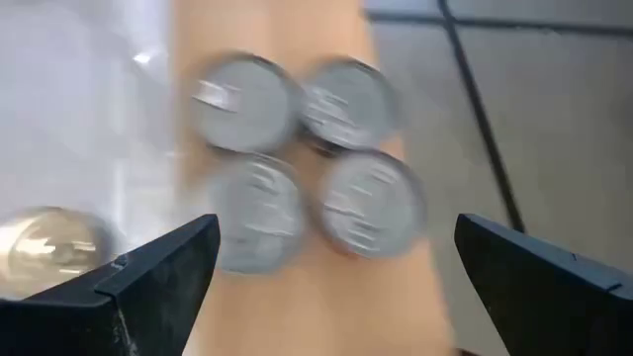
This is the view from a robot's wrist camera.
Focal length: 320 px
Q: Gripper pointing at the silver tin at x=372, y=212 with under 3 centimeters of offset from its axis? Reply YES or NO.
A: NO
Q: Tell me the distance from the viewpoint to the silver tin at x=372, y=212.
A: Estimated at 24.6 centimeters.
